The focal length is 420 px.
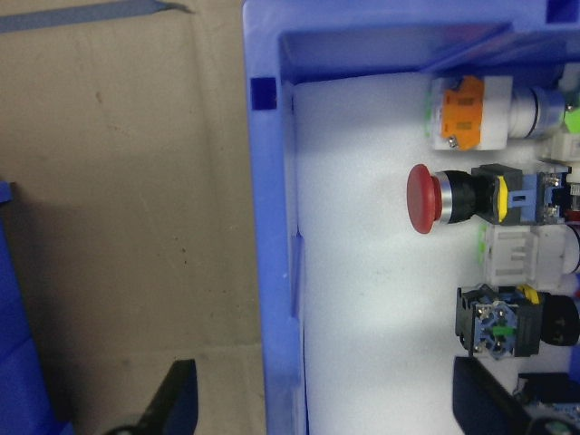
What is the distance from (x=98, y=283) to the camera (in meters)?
0.283

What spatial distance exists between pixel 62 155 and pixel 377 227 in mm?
202

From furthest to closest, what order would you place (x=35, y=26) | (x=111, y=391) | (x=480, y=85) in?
(x=111, y=391) > (x=35, y=26) > (x=480, y=85)

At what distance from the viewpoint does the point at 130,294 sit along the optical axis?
0.284 meters

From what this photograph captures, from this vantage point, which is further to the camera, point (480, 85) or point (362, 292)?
point (362, 292)

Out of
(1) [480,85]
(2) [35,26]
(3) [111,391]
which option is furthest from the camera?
(3) [111,391]

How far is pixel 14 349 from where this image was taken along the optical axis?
10.82 inches

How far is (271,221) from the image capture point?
0.482ft

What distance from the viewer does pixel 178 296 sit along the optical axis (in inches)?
11.17

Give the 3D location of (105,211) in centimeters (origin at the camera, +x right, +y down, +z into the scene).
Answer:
(-12.2, -0.3, 27.2)

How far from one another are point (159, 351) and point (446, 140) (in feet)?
0.760

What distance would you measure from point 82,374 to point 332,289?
0.191 m

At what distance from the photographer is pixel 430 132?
234 millimetres

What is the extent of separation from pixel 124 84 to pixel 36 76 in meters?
0.054

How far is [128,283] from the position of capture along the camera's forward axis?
28.2 cm

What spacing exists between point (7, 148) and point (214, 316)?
0.170m

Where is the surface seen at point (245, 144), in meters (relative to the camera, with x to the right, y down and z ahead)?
(-0.030, -0.045, 0.262)

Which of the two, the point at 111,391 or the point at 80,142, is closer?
the point at 80,142

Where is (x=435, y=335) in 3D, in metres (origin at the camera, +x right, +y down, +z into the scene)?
(0.090, 0.076, 0.267)

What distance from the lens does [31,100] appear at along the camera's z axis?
0.257 meters

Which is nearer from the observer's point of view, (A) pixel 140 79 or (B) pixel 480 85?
(B) pixel 480 85

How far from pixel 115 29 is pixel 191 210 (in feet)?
0.383

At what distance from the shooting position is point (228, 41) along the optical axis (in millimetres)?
249
